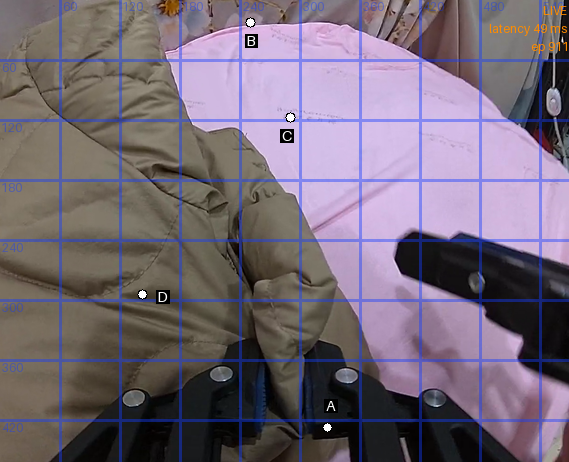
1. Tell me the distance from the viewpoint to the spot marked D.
4.0 in
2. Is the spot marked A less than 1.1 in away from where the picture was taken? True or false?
false
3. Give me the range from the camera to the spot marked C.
15.6 in
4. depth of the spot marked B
25.2 in
